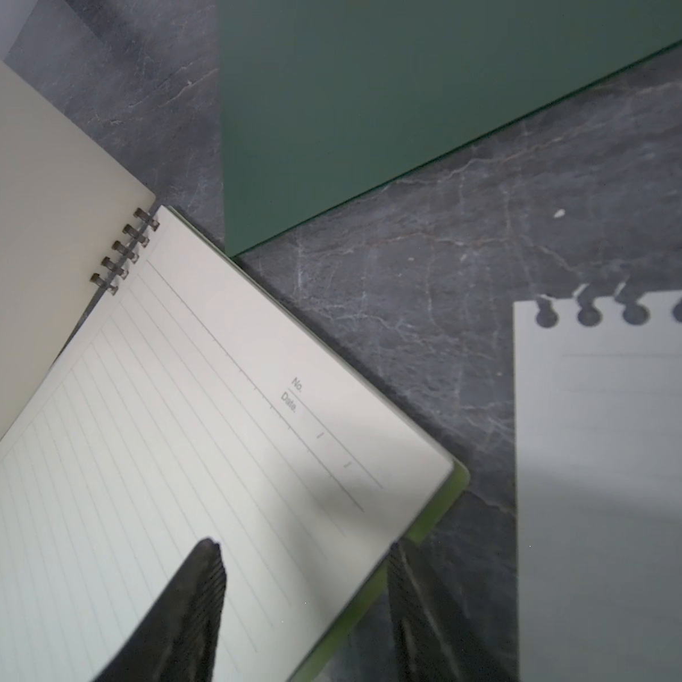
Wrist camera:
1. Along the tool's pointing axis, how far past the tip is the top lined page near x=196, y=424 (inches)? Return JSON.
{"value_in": 2}
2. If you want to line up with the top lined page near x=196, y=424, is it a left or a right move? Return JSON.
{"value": "left"}
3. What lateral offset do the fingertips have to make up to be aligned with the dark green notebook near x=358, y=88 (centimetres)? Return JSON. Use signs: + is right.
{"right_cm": 2}
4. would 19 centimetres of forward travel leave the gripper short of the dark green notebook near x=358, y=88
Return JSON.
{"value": false}
